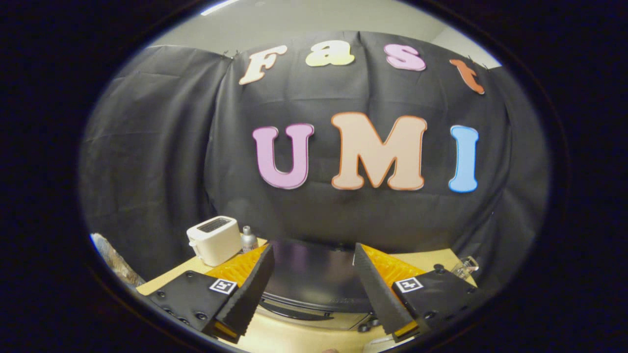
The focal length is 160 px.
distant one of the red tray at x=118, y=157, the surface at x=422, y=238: Can't see any red tray.
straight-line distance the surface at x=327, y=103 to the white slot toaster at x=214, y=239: 687 mm.
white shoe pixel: No white shoe visible.
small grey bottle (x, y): x=248, y=239
